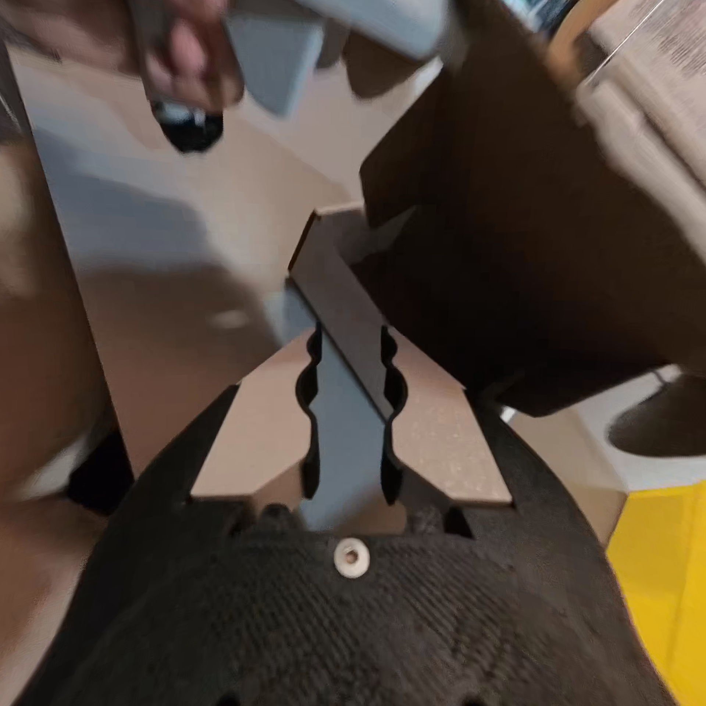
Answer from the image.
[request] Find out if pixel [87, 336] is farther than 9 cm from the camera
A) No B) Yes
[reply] B) Yes
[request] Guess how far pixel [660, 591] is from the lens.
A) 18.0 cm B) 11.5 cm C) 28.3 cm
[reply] A) 18.0 cm
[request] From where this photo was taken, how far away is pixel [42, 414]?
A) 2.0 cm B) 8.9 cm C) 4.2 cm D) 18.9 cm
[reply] D) 18.9 cm
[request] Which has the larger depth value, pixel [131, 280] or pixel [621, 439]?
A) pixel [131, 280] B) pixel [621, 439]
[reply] A) pixel [131, 280]
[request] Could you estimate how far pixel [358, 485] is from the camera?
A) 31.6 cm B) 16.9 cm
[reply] B) 16.9 cm
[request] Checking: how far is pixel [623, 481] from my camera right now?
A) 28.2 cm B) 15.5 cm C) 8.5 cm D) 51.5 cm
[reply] A) 28.2 cm
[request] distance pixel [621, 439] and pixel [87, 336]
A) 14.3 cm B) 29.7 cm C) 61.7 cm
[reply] B) 29.7 cm
